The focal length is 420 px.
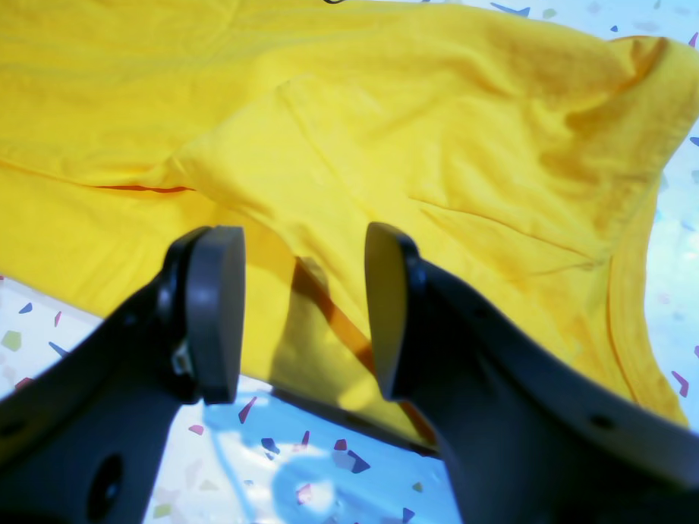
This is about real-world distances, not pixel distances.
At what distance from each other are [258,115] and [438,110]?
10.4 centimetres

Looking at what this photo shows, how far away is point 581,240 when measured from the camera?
0.749 feet

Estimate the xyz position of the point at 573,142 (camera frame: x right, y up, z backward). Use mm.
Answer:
(120, 65, -241)

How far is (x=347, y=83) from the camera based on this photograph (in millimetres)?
241

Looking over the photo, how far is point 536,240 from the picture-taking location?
0.746 ft

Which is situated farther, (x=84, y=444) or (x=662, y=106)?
(x=662, y=106)

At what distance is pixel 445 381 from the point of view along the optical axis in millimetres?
84

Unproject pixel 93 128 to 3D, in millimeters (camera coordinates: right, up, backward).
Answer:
(-154, 81, -234)

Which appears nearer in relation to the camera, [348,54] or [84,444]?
[84,444]

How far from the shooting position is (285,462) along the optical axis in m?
0.204

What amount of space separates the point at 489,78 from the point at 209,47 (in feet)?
0.552

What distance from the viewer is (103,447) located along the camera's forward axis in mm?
61

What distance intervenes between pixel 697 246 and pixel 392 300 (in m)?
0.218

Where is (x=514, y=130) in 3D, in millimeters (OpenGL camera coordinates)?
(91, 74, -246)

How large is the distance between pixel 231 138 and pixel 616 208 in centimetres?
20.3

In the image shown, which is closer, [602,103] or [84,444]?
[84,444]

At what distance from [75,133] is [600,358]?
31.3 centimetres

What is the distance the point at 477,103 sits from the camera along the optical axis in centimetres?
24.8

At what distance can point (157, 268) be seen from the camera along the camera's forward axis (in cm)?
21.9

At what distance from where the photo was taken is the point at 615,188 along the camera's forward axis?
23.2cm

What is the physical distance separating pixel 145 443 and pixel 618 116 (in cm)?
26.2
